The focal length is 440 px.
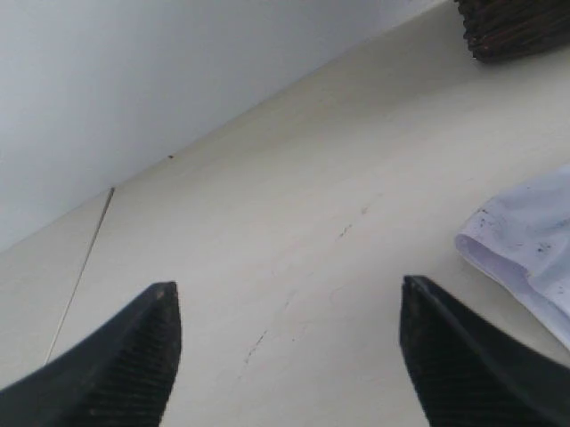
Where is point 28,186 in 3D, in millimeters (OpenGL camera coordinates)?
(-409, 12, -712)

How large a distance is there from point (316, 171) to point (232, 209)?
0.350ft

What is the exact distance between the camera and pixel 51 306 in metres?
0.555

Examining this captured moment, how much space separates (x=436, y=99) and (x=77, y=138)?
1.700 feet

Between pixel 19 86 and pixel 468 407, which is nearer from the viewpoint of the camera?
pixel 468 407

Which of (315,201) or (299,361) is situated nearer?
(299,361)

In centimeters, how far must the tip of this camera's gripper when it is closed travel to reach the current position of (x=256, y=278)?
27.6

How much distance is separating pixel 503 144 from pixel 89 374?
13.97 inches

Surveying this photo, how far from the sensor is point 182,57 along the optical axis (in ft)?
2.008

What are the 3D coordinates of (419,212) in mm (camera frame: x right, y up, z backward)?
(108, -14, -347)

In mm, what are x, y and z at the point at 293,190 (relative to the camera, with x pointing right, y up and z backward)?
(11, 3, -461)

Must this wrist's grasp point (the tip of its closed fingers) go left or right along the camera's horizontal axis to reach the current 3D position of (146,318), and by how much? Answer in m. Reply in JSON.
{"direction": "left", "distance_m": 0.031}

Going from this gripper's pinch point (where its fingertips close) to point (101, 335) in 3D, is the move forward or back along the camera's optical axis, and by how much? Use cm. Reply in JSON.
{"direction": "back", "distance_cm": 3.2}

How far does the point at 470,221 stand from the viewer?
0.315m

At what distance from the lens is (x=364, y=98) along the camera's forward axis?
0.520 metres

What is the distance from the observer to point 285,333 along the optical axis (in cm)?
33.1

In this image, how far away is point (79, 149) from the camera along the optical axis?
2.240 feet

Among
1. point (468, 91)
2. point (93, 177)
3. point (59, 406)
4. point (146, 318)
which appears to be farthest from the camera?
point (93, 177)

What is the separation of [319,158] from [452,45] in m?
0.202

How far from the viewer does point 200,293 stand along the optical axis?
0.418 m

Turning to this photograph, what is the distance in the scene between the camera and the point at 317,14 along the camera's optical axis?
599mm

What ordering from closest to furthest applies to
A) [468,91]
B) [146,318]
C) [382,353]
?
[146,318] → [382,353] → [468,91]

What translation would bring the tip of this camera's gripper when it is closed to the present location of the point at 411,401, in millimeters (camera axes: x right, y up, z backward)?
(70, -86, -131)

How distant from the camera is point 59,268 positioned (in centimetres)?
62.6

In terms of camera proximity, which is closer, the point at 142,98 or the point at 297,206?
the point at 297,206

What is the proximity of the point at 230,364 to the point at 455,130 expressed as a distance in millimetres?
276

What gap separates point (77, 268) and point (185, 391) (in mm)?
330
